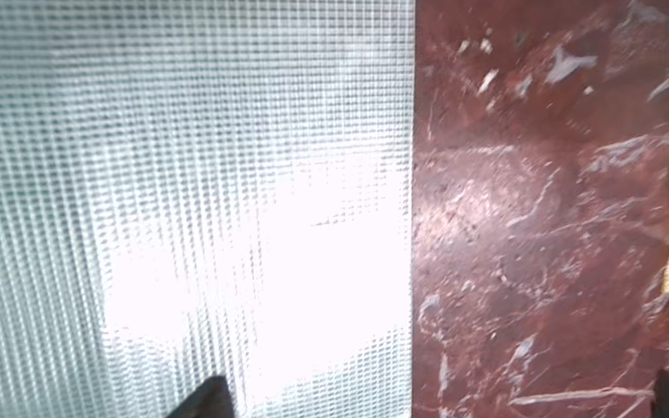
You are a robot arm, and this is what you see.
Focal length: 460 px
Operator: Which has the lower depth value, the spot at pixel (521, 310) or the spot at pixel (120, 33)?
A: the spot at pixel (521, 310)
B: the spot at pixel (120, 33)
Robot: B
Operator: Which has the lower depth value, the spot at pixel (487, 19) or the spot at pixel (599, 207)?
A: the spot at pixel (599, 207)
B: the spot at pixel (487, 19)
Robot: B
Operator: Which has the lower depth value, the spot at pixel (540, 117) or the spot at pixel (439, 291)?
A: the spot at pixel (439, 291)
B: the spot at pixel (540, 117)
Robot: B
